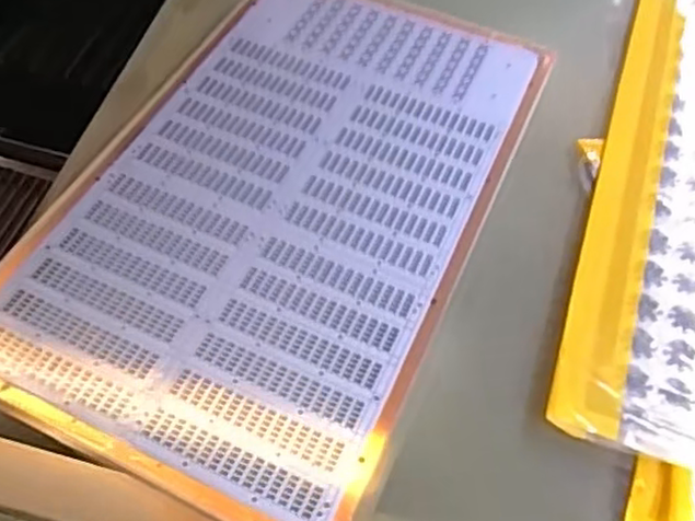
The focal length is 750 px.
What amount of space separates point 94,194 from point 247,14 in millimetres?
190

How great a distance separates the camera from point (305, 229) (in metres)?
0.42

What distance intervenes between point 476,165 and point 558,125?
0.07 m

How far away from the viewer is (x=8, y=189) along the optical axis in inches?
30.31

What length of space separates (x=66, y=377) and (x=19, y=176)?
0.51 meters

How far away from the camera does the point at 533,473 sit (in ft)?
1.18

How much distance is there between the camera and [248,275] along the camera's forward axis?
1.293ft

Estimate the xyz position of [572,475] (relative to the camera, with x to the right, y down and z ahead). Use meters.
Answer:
(0.102, 0.099, 0.357)

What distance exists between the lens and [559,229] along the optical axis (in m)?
0.45

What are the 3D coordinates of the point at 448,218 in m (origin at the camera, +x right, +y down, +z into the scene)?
(0.056, -0.024, 0.436)

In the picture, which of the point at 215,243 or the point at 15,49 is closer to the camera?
the point at 215,243

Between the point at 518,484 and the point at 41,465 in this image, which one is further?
the point at 518,484

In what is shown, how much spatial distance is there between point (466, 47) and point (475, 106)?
0.06 metres

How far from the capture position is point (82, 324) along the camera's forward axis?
1.195ft

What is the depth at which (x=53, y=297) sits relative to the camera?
37.0 centimetres

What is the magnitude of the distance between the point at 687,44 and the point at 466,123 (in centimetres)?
18.3

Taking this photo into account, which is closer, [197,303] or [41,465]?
[41,465]

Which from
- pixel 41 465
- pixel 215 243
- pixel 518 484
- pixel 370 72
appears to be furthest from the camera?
pixel 370 72

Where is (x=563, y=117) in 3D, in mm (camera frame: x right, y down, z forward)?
(137, -93, 503)

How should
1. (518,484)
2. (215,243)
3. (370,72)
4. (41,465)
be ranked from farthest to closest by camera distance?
(370,72) > (215,243) > (518,484) > (41,465)

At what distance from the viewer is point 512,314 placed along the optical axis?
1.355 feet

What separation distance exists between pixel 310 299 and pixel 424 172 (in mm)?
118

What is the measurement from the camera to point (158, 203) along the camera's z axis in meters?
0.42
